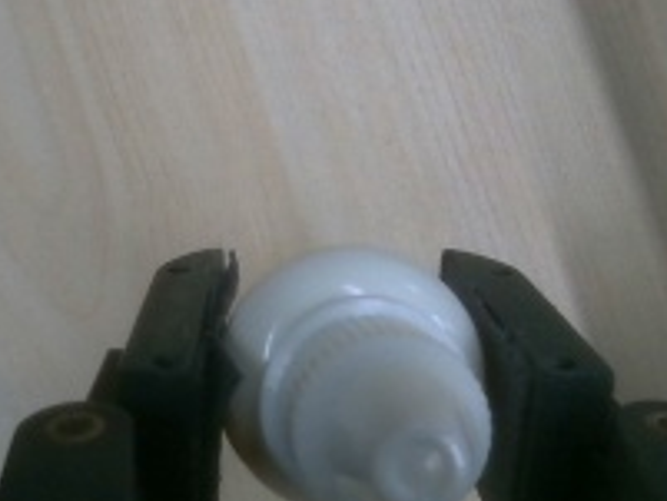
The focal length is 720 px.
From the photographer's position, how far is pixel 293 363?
0.259ft

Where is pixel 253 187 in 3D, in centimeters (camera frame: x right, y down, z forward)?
(-1.6, -1.3, 14.3)

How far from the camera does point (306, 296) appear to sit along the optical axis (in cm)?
8.7

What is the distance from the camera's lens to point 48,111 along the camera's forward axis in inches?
5.41

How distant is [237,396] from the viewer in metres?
0.083

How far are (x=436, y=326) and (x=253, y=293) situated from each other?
23 mm

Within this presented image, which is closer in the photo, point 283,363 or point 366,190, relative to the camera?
point 283,363

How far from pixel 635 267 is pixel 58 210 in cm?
11.8

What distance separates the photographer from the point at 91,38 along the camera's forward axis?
0.139 meters

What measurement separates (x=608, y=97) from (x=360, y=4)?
0.178 ft

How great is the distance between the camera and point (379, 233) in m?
0.147

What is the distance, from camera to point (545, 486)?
0.255ft

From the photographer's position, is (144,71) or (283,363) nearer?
(283,363)

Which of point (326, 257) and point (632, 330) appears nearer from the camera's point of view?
point (326, 257)

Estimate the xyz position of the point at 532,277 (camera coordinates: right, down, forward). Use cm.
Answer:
(4.0, 0.5, 15.1)

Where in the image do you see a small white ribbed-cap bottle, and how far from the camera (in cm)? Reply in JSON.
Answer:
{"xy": [353, 379], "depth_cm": 7.4}

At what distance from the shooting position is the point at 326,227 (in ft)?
0.477

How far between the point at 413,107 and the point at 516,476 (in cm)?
8.7
